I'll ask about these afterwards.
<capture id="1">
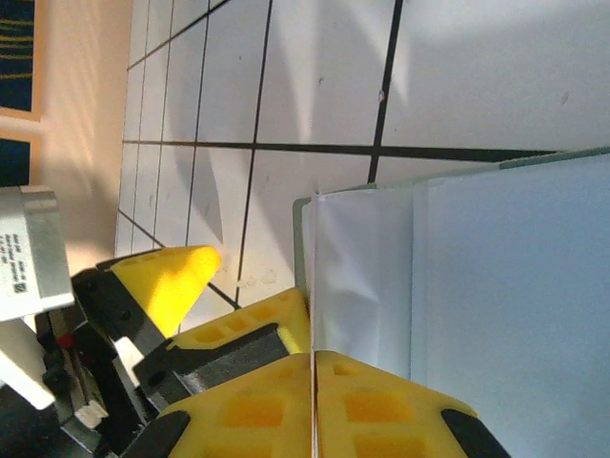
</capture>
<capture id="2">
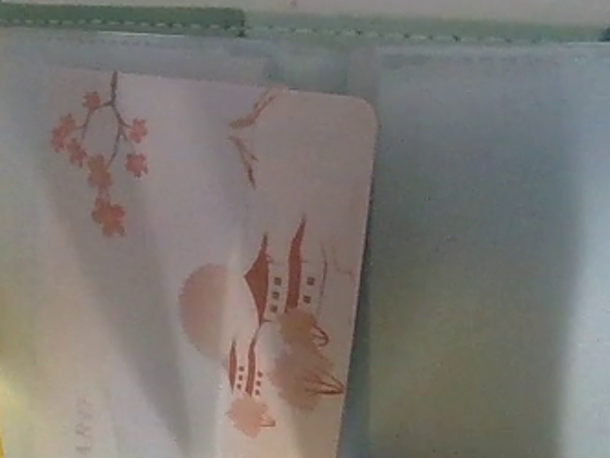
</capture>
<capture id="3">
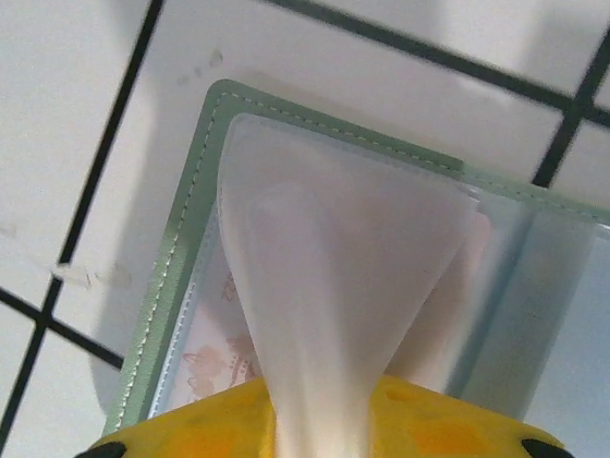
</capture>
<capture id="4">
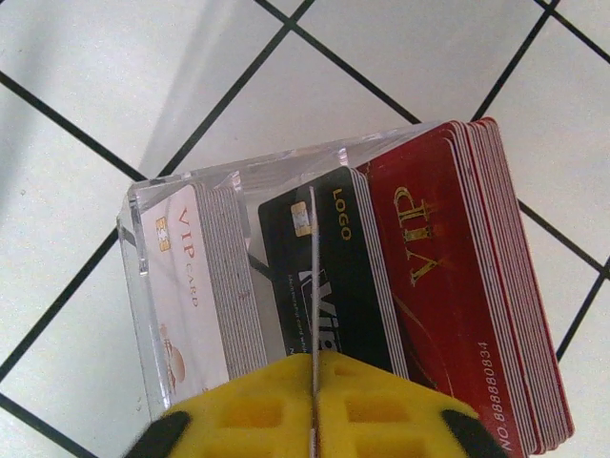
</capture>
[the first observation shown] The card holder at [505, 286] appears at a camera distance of 10 cm.
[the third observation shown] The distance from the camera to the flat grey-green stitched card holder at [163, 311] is 11 cm.
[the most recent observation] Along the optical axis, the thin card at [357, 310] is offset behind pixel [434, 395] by 3 cm.
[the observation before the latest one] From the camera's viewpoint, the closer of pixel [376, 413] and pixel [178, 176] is pixel [376, 413].
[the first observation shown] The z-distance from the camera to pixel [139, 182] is 45 cm.
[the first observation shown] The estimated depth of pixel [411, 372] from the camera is 13 cm.
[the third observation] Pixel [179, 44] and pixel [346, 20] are 4 cm apart.
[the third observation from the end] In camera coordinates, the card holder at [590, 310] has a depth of 8 cm.
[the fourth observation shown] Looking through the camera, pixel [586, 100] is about 20 cm away.
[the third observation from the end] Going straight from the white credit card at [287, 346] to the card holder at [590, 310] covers 4 cm.
